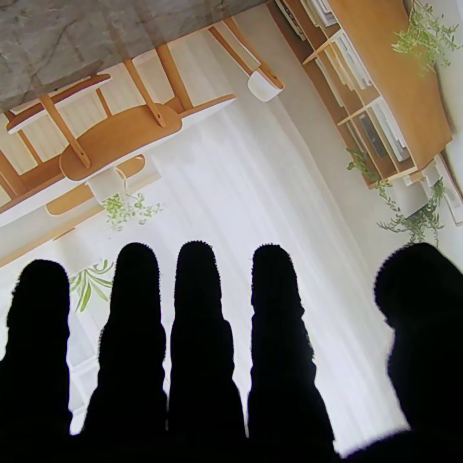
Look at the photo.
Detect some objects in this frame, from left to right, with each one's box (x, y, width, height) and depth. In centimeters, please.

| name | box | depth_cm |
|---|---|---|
| green potted plant | [69, 260, 44, 53] | 46.8 |
| green potted plant | [102, 194, 60, 38] | 47.6 |
| wooden bookshelf | [268, 0, 183, 180] | 61.3 |

